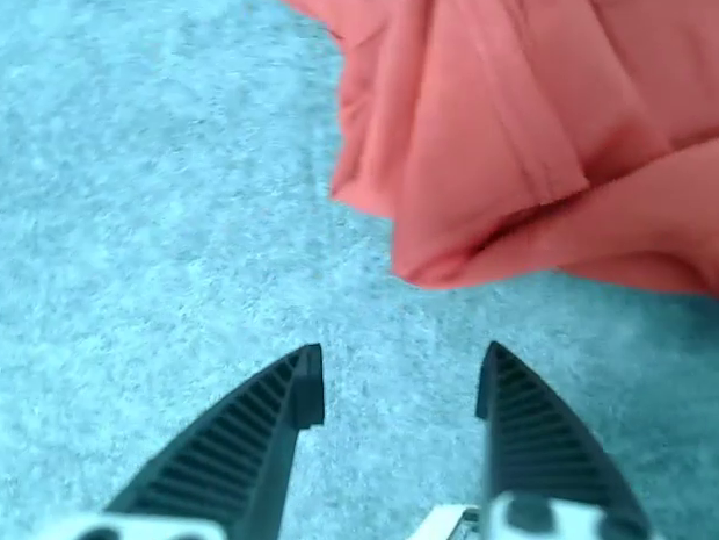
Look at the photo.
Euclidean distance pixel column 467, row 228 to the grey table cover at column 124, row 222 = 164 mm
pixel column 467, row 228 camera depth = 194 mm
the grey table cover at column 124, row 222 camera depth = 252 mm
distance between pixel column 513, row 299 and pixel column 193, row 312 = 146 mm
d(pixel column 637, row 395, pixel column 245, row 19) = 233 mm
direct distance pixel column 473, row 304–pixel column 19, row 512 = 256 mm
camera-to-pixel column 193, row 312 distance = 248 mm
